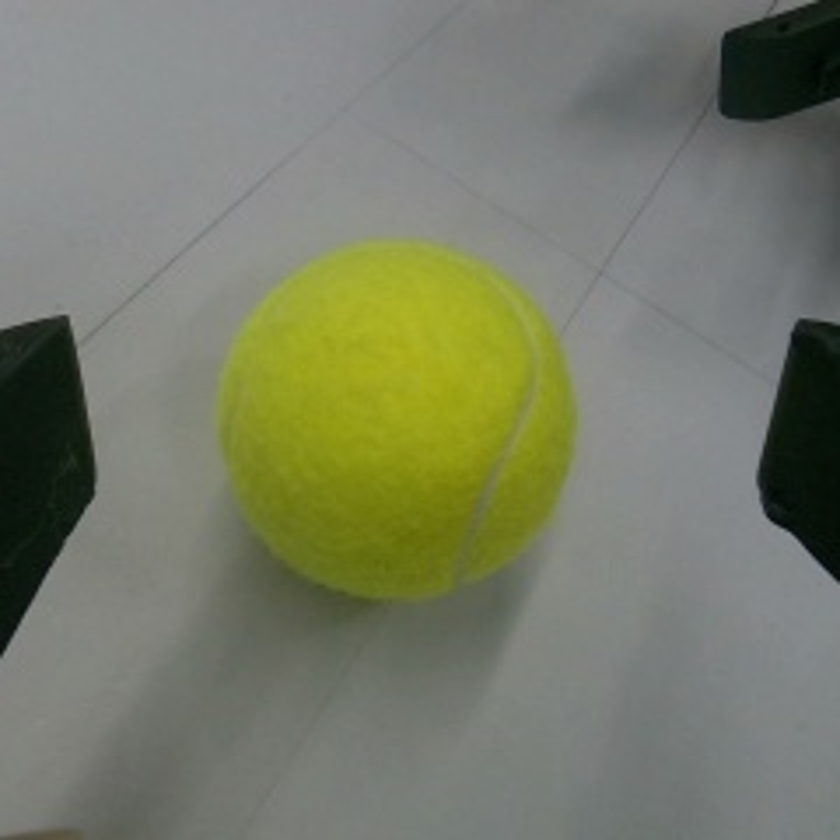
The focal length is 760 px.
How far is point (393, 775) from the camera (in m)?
0.148
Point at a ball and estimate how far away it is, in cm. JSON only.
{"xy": [397, 421], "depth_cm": 11.6}
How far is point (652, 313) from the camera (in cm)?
22.3
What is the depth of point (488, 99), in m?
0.252
